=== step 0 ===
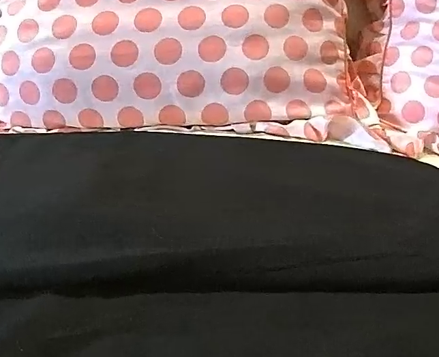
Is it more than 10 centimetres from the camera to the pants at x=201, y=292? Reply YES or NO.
YES
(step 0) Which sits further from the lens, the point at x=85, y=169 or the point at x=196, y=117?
point at x=196, y=117
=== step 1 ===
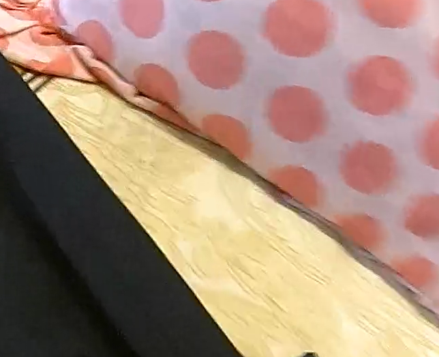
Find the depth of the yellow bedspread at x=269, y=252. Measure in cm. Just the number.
20.1
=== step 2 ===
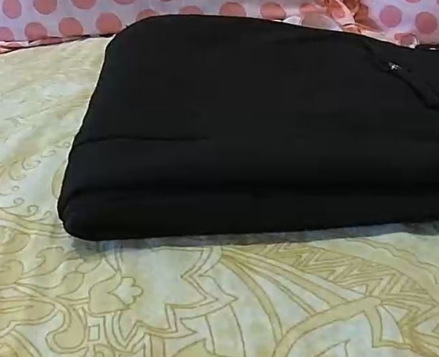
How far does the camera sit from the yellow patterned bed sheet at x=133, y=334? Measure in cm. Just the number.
12.8
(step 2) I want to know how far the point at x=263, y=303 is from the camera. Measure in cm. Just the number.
14.1
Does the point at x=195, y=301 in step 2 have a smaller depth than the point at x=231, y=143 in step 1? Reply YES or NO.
YES
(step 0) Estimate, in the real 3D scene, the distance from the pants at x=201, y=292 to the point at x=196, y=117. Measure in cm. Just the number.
26.8
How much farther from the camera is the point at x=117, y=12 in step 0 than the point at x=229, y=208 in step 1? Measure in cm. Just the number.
21.4
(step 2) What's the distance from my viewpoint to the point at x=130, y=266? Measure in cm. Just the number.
15.4
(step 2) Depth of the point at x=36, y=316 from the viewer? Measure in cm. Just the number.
13.2
